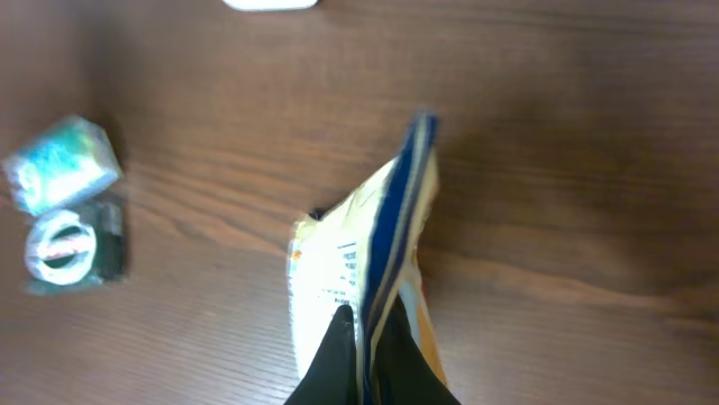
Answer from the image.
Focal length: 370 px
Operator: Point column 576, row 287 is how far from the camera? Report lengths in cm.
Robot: around 23.0cm
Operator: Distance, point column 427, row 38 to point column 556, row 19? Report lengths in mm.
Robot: around 92mm
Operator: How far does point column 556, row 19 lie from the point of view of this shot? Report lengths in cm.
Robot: around 26.1cm
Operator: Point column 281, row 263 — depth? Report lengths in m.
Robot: around 0.271m
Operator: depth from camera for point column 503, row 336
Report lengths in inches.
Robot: around 9.2in
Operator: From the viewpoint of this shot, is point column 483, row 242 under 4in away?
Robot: no
